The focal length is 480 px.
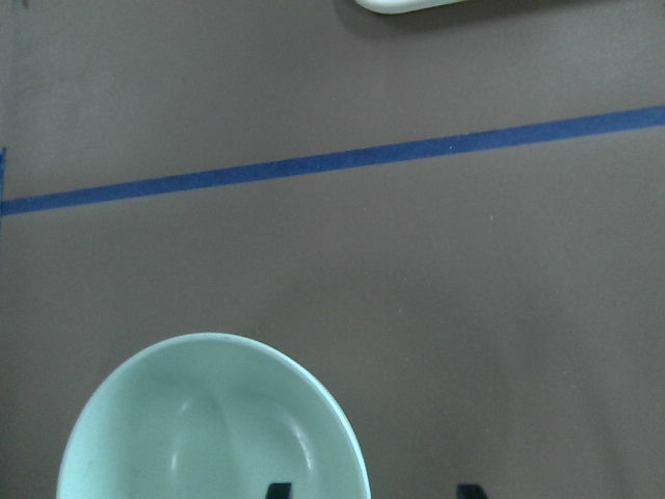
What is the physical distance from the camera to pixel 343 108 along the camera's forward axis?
0.878 ft

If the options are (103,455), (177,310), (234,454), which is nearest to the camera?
(103,455)

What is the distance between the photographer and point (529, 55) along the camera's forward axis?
249mm

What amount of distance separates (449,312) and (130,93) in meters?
0.24

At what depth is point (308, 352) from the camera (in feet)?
0.81

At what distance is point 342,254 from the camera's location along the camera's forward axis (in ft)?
0.83

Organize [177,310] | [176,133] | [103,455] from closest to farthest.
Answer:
[103,455] → [177,310] → [176,133]

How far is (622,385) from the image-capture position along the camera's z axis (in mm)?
213

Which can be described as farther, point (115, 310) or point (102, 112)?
point (102, 112)

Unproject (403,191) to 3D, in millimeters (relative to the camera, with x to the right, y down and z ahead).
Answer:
(37, -29, 251)

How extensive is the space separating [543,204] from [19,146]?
32.6 centimetres

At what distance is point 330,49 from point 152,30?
4.83 inches

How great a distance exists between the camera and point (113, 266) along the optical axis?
284 millimetres

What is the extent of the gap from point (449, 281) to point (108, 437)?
0.18 meters

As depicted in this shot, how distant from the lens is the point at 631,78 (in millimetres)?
235

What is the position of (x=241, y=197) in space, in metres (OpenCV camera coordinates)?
(-0.052, -0.029, 0.273)

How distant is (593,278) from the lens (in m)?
0.22

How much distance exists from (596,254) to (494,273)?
4.7 cm

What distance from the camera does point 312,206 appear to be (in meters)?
0.26

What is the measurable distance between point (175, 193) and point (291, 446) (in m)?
0.16

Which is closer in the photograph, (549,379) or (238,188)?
(549,379)

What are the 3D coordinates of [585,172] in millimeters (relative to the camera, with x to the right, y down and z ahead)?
(122, -37, 232)
